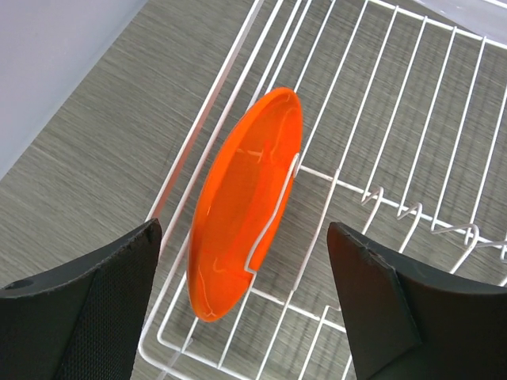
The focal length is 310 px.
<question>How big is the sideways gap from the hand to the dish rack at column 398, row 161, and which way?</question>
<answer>13.9 centimeters right</answer>
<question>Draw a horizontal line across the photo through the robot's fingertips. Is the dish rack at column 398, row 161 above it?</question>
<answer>yes</answer>
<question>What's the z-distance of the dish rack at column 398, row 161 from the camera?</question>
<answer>around 28.8 centimeters</answer>
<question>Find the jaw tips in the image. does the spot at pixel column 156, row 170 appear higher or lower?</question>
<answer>higher</answer>
